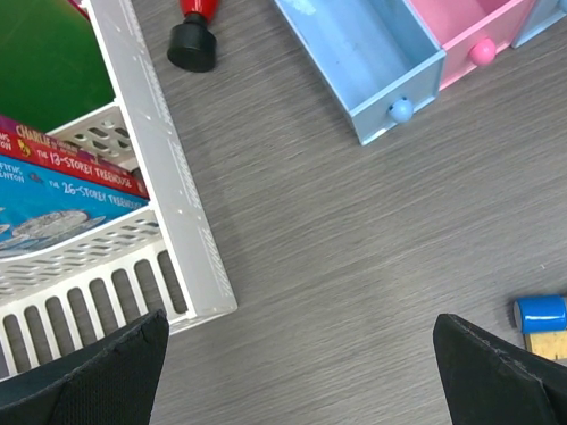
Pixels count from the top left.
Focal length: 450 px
The remaining forward travel before the fingers are even with the light blue bin located at (x=377, y=57) is 28.8 centimetres.
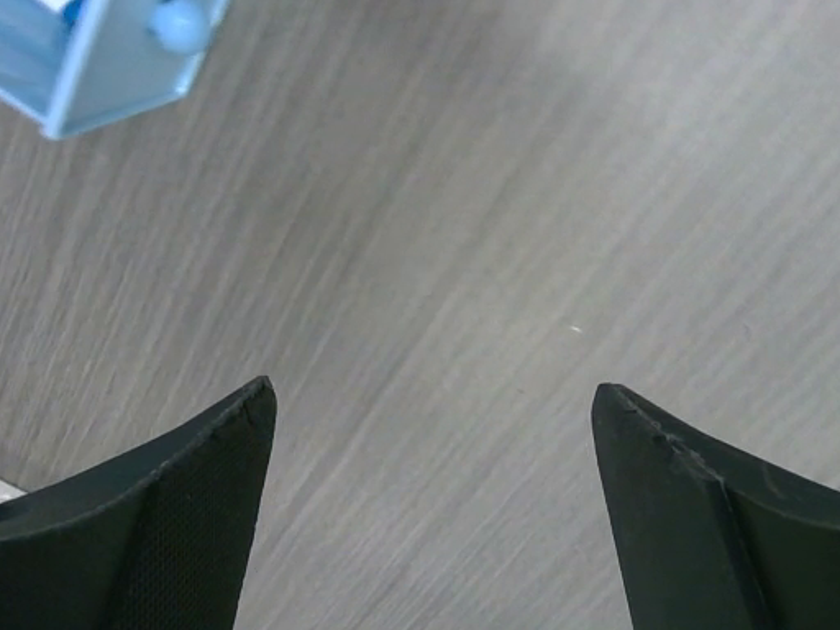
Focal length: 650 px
The remaining forward travel before the fingers are even with the light blue translucent plastic bin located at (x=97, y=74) is 8.8 centimetres.
